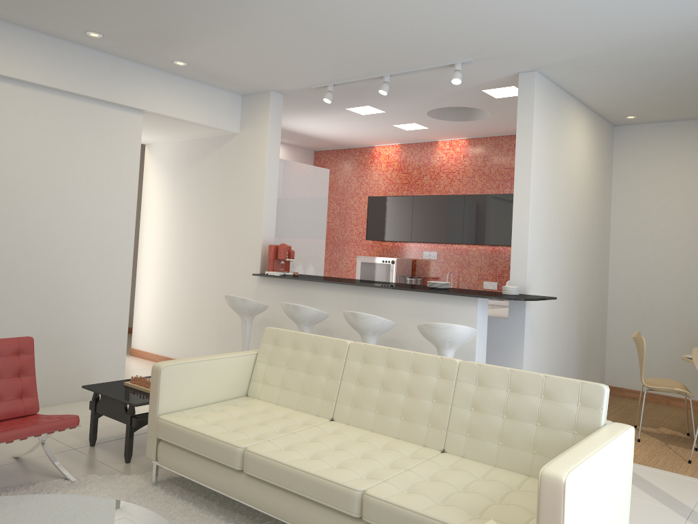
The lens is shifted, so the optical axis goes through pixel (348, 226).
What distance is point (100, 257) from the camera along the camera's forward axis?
5.63 meters

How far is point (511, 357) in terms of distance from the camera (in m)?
5.30

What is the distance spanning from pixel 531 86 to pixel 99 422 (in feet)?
15.2

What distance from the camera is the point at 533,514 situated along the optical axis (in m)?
2.56

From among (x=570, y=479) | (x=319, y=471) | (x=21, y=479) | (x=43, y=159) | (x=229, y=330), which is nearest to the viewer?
(x=570, y=479)

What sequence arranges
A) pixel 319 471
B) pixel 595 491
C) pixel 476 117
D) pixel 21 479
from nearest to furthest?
pixel 595 491 < pixel 319 471 < pixel 21 479 < pixel 476 117

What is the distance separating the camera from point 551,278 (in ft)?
18.8

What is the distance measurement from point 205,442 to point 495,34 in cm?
348

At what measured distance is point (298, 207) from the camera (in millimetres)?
7147

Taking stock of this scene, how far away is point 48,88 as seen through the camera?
17.1 ft

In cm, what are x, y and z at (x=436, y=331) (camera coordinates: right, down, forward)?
(64, 77, 443)

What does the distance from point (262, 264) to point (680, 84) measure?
443 centimetres

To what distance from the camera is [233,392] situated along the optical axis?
13.6 ft

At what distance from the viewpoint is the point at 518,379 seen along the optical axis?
3.14 m

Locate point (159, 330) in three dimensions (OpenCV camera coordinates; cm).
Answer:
(-236, 129, 750)

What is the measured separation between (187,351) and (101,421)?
219 cm

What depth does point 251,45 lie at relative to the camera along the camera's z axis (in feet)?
16.8

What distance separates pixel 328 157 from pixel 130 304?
4.00 meters

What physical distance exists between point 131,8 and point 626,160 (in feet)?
18.6

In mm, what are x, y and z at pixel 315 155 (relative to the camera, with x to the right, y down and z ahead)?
(-575, -1211, 10288)

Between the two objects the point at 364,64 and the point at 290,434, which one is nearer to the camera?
the point at 290,434

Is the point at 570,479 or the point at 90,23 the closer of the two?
the point at 570,479

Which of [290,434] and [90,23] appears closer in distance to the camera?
[290,434]
